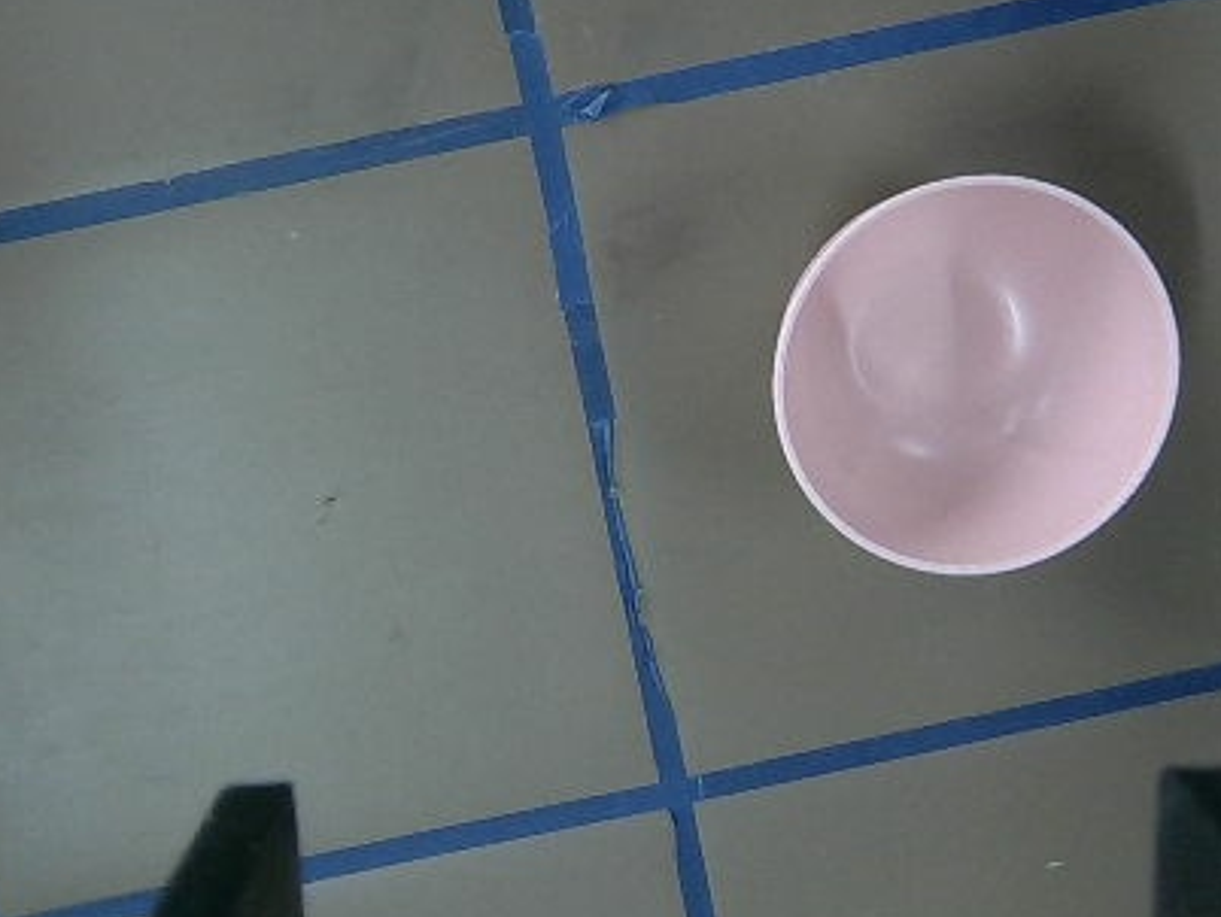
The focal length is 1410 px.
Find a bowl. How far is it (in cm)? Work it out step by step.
Pixel: (976, 387)
Edge pixels: (974, 177), (974, 572)
Apparent span = 572 - 177 = 395 px
Real span: about 11.8 cm
Depth = focal length * real span / apparent span = 1410 * 11.8 / 395 = 42.1 cm
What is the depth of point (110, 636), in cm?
46.6
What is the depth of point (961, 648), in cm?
48.3
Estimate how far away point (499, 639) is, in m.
0.47
